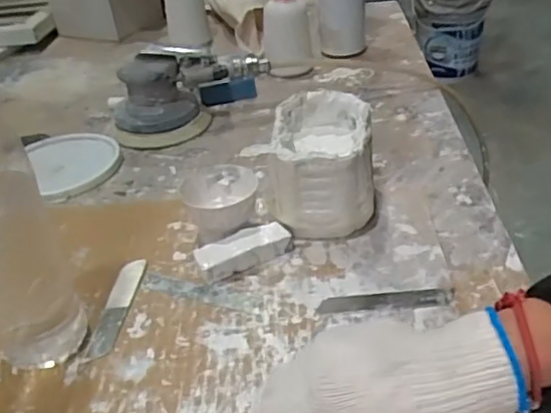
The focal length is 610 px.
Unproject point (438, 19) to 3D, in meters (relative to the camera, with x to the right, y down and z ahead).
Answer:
(0.664, -0.764, 2.485)

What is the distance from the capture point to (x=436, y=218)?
52.3 centimetres

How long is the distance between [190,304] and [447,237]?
21.5 centimetres

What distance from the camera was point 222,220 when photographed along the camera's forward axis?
0.482 m

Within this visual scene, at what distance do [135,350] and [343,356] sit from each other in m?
0.181

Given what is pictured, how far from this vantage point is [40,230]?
1.228 ft

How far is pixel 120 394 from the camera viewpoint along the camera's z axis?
15.42 inches

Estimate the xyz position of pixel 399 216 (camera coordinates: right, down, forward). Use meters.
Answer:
(0.107, 0.008, 0.522)

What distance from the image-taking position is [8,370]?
1.364 ft

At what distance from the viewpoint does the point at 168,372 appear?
40.3cm

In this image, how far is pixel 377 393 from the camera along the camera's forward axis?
277mm

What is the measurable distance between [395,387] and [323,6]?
0.780 meters

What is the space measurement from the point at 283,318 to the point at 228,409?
0.275 ft

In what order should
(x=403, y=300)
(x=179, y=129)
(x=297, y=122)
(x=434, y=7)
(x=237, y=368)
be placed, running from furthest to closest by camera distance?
(x=434, y=7) → (x=179, y=129) → (x=297, y=122) → (x=403, y=300) → (x=237, y=368)

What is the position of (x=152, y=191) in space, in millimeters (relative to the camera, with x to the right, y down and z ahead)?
(-123, -14, 606)

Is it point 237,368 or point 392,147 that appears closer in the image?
point 237,368

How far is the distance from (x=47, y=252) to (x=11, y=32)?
0.755 m

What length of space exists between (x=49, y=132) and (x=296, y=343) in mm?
472

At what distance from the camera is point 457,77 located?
8.534 feet

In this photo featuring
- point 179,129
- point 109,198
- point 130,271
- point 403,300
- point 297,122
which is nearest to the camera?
point 403,300

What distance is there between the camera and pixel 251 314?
0.441 m

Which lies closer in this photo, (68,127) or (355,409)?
(355,409)

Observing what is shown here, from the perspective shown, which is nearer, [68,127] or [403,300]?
[403,300]
